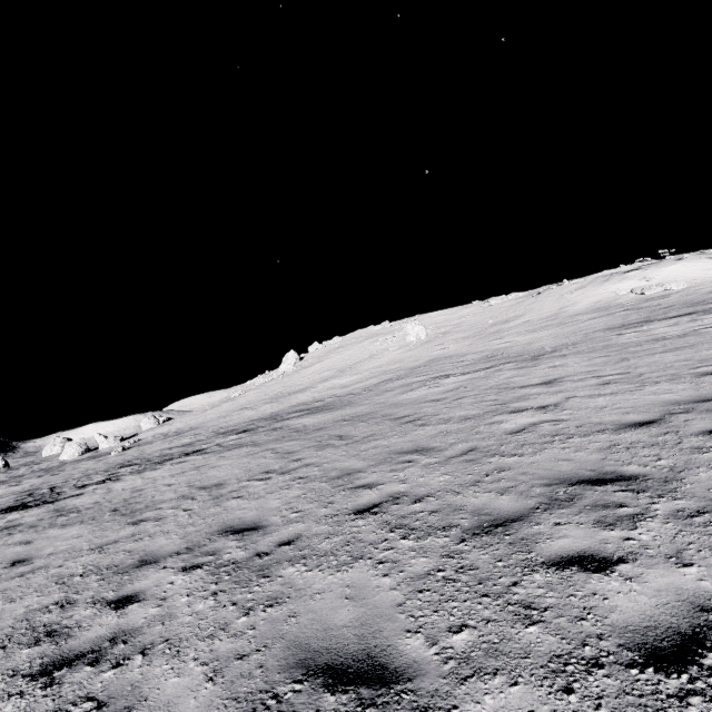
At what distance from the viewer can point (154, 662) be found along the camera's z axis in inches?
141

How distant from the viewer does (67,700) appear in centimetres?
338

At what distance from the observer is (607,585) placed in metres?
3.12

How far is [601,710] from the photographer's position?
7.15ft

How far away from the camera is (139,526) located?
8.11m

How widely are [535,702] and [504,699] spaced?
0.19m

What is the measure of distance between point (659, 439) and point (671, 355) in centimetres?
781

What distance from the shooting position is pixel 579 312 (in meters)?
29.9

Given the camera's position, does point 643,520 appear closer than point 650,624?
No

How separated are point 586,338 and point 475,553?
18886 millimetres

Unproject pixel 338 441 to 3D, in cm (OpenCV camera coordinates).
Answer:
(-56, 277, 1159)

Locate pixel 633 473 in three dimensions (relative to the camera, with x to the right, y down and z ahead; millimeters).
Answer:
(3844, 1625, 4930)

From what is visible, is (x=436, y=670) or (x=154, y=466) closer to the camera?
(x=436, y=670)

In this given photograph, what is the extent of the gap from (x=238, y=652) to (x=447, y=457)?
5121mm

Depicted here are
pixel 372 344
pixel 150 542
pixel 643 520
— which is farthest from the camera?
pixel 372 344

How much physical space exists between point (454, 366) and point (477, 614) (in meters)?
20.2

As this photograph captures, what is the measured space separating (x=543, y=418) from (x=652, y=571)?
5647 mm

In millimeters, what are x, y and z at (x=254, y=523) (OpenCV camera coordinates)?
(-1887, 3103, 6598)

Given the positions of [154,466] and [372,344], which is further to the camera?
[372,344]

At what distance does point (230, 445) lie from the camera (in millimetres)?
16578

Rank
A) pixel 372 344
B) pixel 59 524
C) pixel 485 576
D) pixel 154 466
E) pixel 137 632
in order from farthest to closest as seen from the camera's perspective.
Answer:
pixel 372 344 → pixel 154 466 → pixel 59 524 → pixel 137 632 → pixel 485 576

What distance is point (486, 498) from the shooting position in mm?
5270

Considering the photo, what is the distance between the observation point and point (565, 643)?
2678 millimetres
